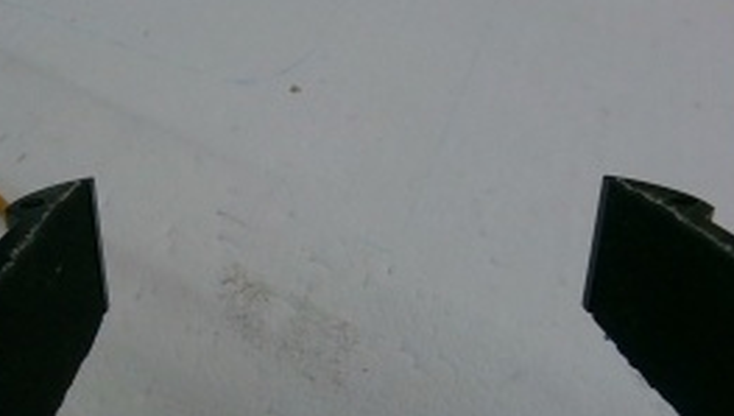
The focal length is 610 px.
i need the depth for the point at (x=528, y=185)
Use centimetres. Estimated at 25 centimetres.
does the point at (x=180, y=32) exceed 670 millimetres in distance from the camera No
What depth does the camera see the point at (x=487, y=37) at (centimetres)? Around 30 centimetres.
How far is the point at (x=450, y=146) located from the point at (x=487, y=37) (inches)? 3 inches or so.
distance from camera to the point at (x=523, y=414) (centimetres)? 19 centimetres, roughly.
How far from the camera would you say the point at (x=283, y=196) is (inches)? Its depth is about 9 inches.
